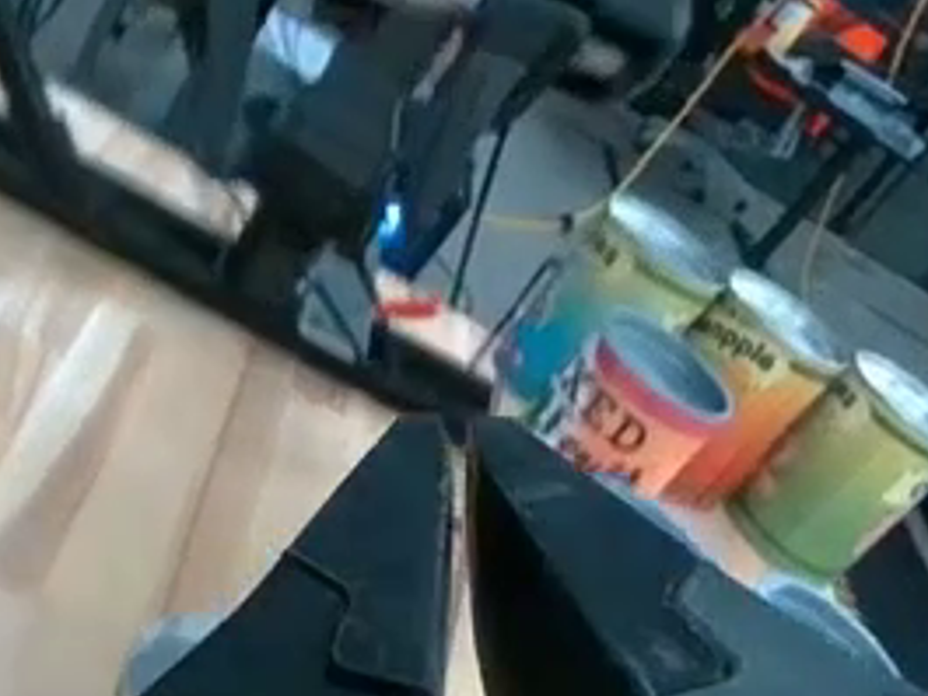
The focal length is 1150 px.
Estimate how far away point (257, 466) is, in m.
0.648
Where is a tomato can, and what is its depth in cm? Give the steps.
Pixel: (632, 414)
Edge pixels: (575, 362), (695, 453)
Size in pixels = sqrt((695 - 575)^2 + (453 - 362)^2) = 151 px
Physical size ≈ 5.6 cm
Distance = focal length * physical size / size in pixels = 1150 * 5.6 / 151 = 42.6 cm
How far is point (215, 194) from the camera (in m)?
0.872
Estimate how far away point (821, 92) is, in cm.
429.4
